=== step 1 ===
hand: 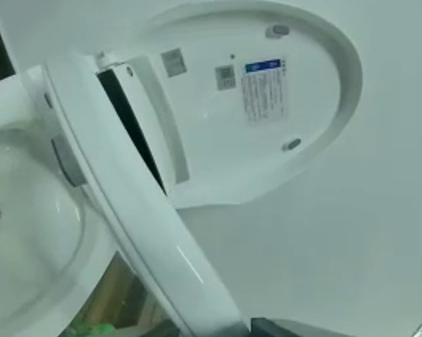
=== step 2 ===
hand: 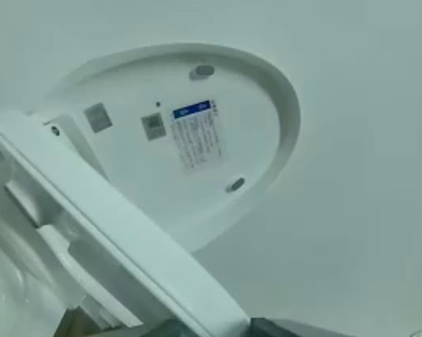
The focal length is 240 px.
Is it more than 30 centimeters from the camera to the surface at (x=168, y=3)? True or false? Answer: True
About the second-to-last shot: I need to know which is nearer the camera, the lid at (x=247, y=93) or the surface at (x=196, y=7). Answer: The surface at (x=196, y=7)
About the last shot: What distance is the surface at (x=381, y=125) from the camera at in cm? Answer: 57.6 centimeters
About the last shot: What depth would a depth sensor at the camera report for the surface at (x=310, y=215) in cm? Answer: 65.2 centimeters
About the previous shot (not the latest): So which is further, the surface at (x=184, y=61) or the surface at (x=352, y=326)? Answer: The surface at (x=352, y=326)
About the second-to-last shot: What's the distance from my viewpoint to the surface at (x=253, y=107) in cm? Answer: 53.0 centimeters
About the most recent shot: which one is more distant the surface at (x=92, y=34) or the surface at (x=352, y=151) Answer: The surface at (x=352, y=151)
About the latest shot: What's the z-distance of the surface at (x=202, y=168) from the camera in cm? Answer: 52.8 centimeters
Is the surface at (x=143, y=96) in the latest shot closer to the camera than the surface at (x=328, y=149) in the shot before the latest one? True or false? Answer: True
